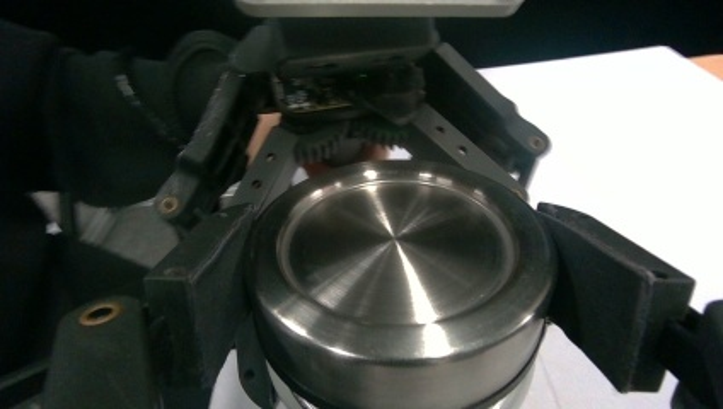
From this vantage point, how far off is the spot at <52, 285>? approx. 28.6 centimetres
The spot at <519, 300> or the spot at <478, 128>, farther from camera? the spot at <478, 128>
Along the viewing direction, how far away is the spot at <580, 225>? approx. 8.0 centimetres
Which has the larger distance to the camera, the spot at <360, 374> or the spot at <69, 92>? the spot at <69, 92>
